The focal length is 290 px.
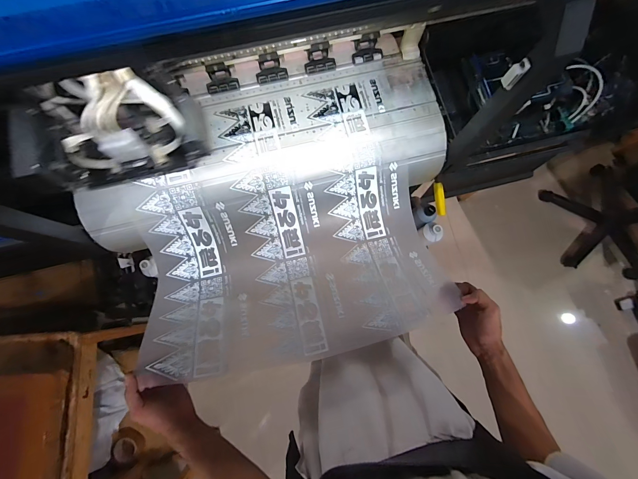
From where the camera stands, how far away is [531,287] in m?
1.65

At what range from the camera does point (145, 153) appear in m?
0.56

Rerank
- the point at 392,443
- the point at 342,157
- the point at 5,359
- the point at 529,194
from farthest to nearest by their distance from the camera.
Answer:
1. the point at 529,194
2. the point at 5,359
3. the point at 342,157
4. the point at 392,443

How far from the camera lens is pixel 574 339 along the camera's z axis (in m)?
1.56

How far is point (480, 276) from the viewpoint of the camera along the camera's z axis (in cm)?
163.4

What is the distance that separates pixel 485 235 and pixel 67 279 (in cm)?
201.9

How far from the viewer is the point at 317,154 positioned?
0.61m

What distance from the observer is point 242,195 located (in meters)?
0.62

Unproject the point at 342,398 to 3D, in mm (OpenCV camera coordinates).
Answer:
(36, 243, 446)

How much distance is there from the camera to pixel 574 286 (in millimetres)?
1584

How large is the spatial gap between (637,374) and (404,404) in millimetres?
1879

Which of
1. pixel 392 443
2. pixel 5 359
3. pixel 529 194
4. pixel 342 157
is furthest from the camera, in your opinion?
pixel 529 194

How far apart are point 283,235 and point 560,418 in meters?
1.89

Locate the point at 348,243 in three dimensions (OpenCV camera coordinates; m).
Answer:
(0.070, 0.010, 0.681)

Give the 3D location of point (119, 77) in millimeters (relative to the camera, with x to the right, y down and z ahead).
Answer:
(-322, -261, 471)

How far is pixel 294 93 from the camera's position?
0.64 metres

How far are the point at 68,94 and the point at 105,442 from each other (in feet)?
4.12

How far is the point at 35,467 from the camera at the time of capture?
0.73 m

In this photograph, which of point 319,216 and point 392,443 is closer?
point 392,443

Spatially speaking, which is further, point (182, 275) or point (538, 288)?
point (538, 288)

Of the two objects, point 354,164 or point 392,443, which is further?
point 354,164

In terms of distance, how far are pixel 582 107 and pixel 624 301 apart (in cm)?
144.9

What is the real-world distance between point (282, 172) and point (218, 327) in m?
0.34
